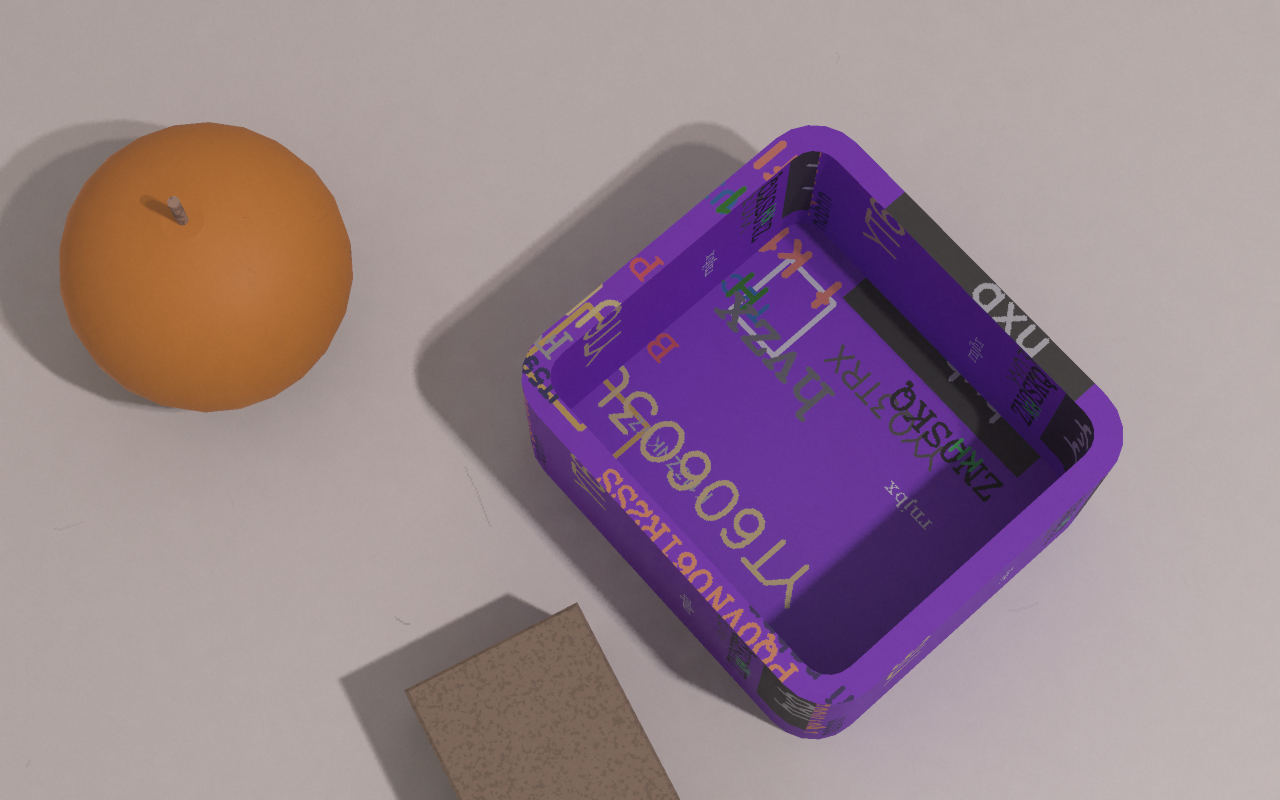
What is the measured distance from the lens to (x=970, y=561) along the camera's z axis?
19.03 inches

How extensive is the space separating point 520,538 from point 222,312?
88 millimetres

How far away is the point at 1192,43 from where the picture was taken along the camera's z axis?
1.862 ft

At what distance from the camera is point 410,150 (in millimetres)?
559

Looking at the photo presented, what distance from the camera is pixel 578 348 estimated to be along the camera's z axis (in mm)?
503

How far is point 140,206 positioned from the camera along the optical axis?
49.4 cm

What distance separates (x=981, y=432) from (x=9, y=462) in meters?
0.22

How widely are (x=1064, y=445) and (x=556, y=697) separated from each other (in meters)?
0.12

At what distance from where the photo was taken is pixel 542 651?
0.49 metres

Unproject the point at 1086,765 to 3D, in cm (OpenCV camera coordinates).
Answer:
(9.8, 8.0, 51.7)

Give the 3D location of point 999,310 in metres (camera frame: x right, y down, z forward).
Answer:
(0.076, -0.019, 0.499)

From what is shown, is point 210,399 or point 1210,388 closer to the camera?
point 210,399

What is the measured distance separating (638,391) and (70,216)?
13.2 cm

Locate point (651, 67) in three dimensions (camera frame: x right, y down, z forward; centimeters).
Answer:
(0.3, -8.0, 56.6)

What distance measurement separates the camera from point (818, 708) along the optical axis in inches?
18.91

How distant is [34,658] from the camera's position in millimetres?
524

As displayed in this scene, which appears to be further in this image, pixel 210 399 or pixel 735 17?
pixel 735 17

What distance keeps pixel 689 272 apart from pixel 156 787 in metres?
0.16

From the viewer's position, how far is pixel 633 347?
53.5cm

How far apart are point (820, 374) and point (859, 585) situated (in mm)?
50
